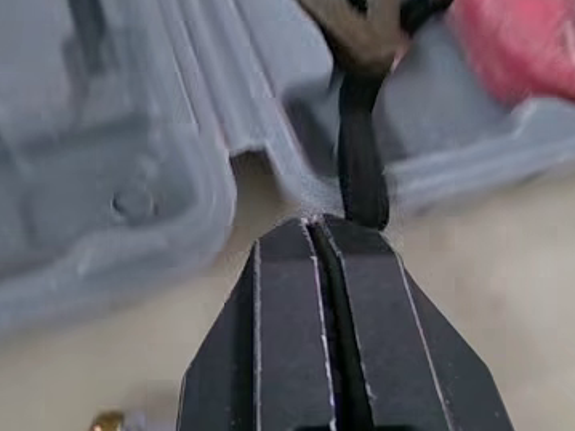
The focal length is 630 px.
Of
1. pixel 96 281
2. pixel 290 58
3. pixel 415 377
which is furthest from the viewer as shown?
pixel 290 58

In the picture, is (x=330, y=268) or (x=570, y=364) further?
(x=570, y=364)

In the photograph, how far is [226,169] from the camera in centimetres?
11.4

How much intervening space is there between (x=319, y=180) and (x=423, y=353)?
0.055 m

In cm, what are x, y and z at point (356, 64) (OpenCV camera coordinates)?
(1.4, -3.2, 13.2)

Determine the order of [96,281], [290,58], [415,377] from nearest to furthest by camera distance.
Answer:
[415,377] < [96,281] < [290,58]

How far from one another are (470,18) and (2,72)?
10.0 cm

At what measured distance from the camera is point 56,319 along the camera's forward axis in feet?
0.344

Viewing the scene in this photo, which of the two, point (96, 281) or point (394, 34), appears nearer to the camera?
point (96, 281)

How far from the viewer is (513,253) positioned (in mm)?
135

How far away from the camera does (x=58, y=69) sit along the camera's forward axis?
4.85 inches

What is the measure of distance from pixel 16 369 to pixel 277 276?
0.068 metres

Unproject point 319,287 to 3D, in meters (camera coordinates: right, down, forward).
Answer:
(0.003, 0.008, 0.072)

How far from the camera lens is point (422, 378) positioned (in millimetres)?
62

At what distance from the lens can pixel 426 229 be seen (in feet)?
0.440

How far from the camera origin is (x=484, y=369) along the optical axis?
0.065 meters

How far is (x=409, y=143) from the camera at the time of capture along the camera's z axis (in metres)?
0.133

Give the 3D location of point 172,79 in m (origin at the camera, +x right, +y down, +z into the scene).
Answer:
(-0.023, -0.027, 0.121)

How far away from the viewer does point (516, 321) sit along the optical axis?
13.0 centimetres

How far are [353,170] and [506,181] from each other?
1.31 inches

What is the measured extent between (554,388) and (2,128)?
0.120 meters

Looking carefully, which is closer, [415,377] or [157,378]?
[415,377]
